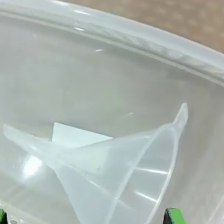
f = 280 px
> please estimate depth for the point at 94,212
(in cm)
~23.6 cm
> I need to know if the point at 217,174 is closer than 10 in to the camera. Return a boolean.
true
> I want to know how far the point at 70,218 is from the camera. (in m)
~0.244 m
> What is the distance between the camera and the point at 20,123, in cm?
~23.3 cm
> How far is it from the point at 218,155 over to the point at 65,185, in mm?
~133 mm
